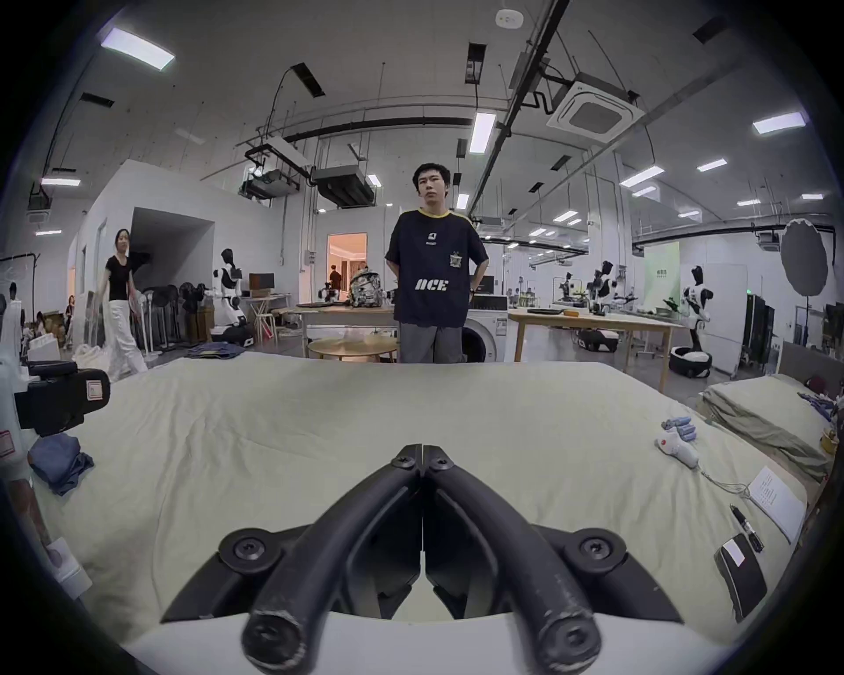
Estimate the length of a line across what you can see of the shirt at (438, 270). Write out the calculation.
Actual span ≈ 48.5 cm
Edge pixels: (386, 255), (470, 280)
Apparent span = sqrt((470 - 386)^2 + (280 - 255)^2) = 88 px
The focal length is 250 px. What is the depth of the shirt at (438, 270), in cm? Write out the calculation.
Distance = focal length * actual span / apparent span = 250 * 48.5 / 88 = 137.8 cm
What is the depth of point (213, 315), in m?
3.69
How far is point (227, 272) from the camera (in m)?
2.91
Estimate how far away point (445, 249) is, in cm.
128.1
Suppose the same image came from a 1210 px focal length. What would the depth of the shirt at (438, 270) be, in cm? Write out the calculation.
Distance = focal length * actual span / apparent span = 1210 * 48.5 / 88 = 666.9 cm
